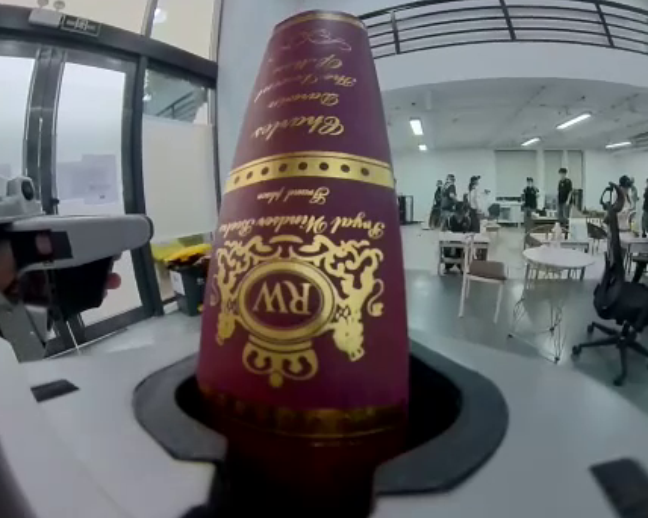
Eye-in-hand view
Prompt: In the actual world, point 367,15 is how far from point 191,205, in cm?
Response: approximately 366 cm

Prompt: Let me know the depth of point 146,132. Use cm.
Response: approximately 165 cm

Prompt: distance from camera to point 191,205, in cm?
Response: approximately 229 cm

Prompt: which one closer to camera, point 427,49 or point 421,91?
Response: point 427,49

